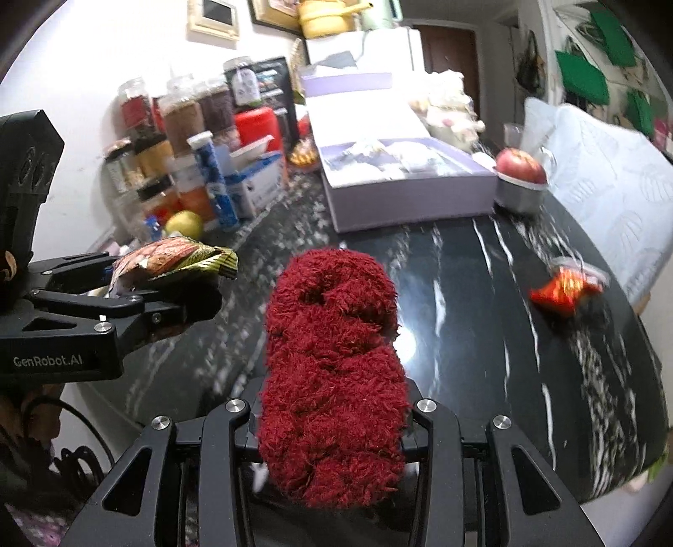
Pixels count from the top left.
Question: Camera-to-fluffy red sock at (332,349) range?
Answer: 8.3cm

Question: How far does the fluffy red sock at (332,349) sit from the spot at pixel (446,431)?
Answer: 4.6cm

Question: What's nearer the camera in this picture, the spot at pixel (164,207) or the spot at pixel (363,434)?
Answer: The spot at pixel (363,434)

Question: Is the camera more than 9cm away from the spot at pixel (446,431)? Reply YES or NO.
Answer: NO

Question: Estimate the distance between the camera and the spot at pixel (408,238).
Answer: 26.8cm

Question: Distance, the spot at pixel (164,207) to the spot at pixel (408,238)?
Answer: 34.5cm

